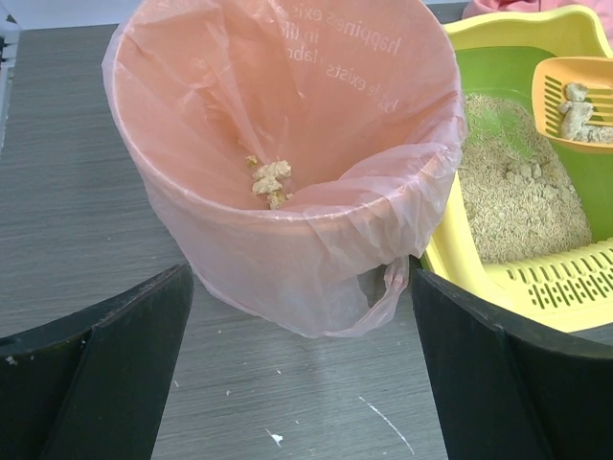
**How big is the depth gap between the point at (237, 183) and the point at (209, 76)? (in centimetres) Return JSON.**
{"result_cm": 9.5}

**Given the point at (253, 22) and the point at (248, 259), return the one farther from the camera. Return JSON.**
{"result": "point at (253, 22)"}

**What distance is the point at (126, 282) from the camera at? (in centimetres) Return JSON.**
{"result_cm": 43.4}

**Which is nearer to the camera, would you say: the point at (107, 171) or the point at (271, 220)? Return JSON.**
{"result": "point at (271, 220)"}

**What is the Euclidean distance between the point at (248, 259) and the point at (126, 282)? (in centimetres) Return JSON.**
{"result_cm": 26.9}

